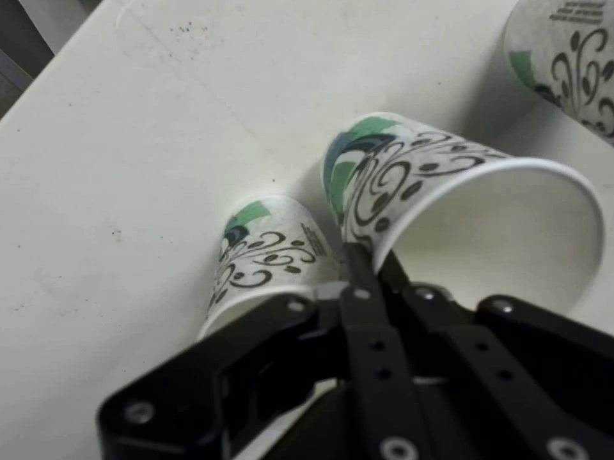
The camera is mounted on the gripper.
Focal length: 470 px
### If I'm looking through this camera, how far away is point (89,408) (centimeters)?
35.3 centimetres.

### What's the distance to point (32,57) from the camera position (centimeters)?
52.5 centimetres.

### Which is the more distant of point (245,180) and point (52,87)?
Point (245,180).

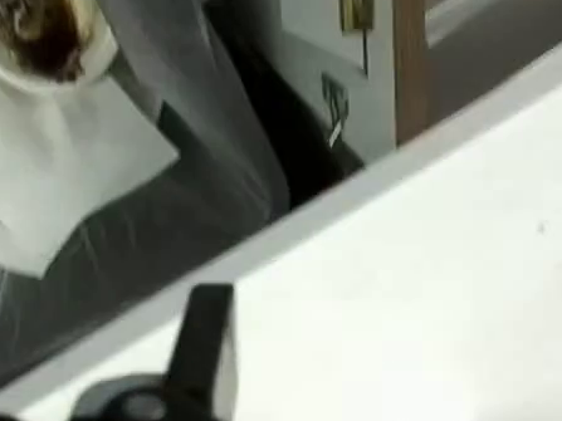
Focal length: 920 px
### If I'm looking through this camera, how far away is point (16,223) (centimeters)?
88.9 centimetres.

### What's the distance to point (263,146) from the camera position (centimeters)?
83.9 centimetres.

### Which is the more distant of point (381,231) and point (18,279)?
Point (18,279).

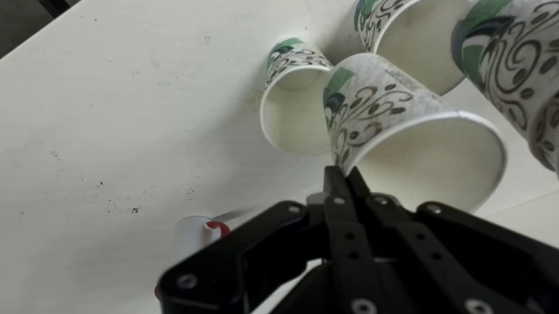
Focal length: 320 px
### If I'm looking through this camera, how far away is point (75,42) (centimeters)?
32.3 centimetres.

### What's the distance to point (104,193) from the camera position (centimeters)?
45.1 centimetres.

### Which is the more distant of point (161,171) and point (20,96)?
Point (161,171).

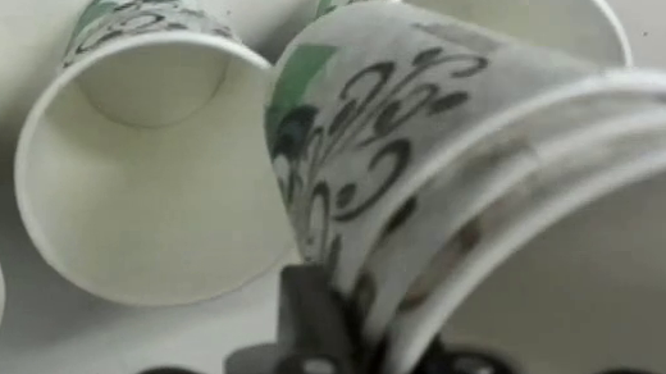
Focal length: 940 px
### If I'm looking through this camera, how far away is point (160,169) (centimeters)?
37.0 centimetres.

### What's the distance to point (36,301) from the camera position (centimeters)?
40.0 centimetres.

### Which is the more distant of point (318,9) and point (612,167)?
Point (318,9).

